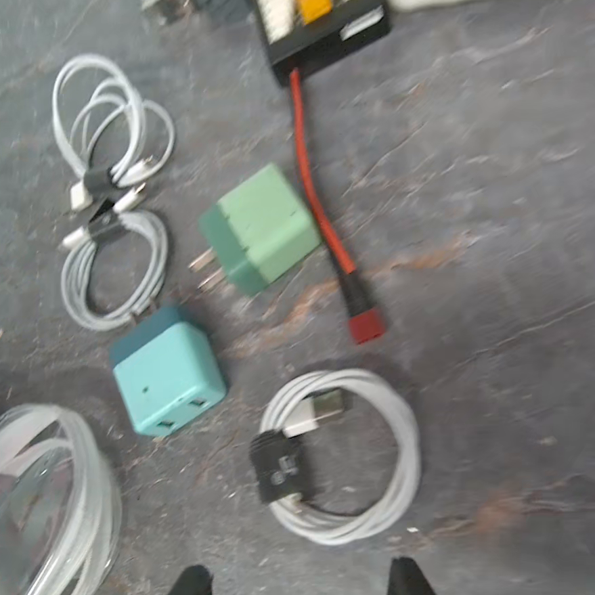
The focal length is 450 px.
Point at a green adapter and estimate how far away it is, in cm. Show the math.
Pixel: (256, 228)
Opposite edges: (219, 199), (276, 279)
Size in the image = √((276 − 219)² + (279 − 199)²) = 98 px
Actual size ≈ 4.4 cm
Depth = focal length × actual size ÷ size in the image = 450 × 4.4 ÷ 98 = 20.2 cm
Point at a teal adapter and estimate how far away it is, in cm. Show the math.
Pixel: (162, 358)
Opposite edges: (145, 318), (186, 423)
Size in the image = √((186 − 145)² + (423 − 318)²) = 113 px
Actual size ≈ 5.0 cm
Depth = focal length × actual size ÷ size in the image = 450 × 5.0 ÷ 113 = 19.9 cm
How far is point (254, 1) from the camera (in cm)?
26.6
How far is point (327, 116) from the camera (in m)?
0.24
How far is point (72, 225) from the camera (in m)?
0.29
